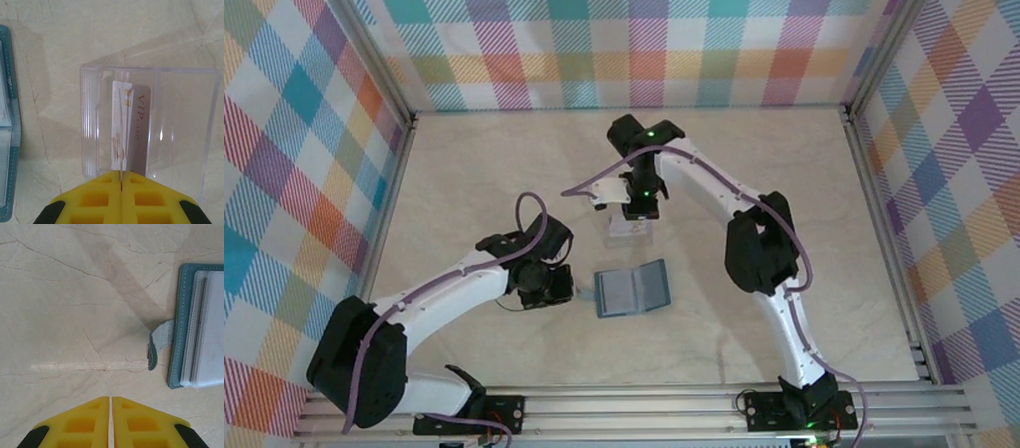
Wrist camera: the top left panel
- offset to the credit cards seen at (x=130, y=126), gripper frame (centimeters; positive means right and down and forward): (0.5, -1.7, 2.6)
